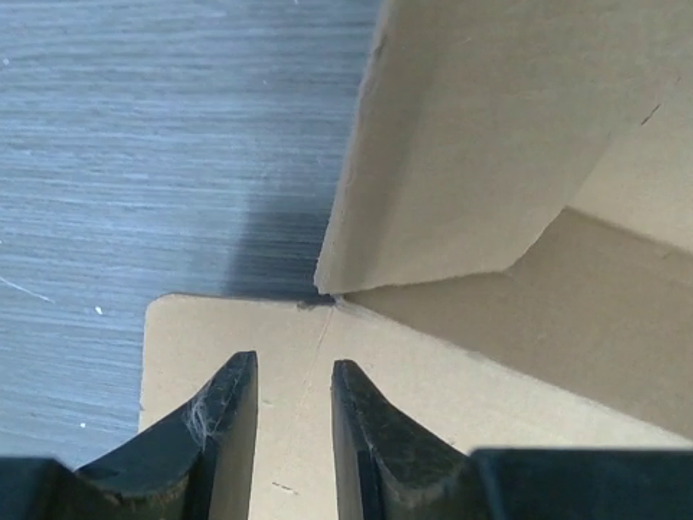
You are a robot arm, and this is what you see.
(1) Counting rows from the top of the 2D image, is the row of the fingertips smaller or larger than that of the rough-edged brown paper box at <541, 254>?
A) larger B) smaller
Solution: A)
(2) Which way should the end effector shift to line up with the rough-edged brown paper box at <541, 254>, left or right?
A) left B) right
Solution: B)
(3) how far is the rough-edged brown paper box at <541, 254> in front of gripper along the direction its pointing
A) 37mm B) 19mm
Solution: A)
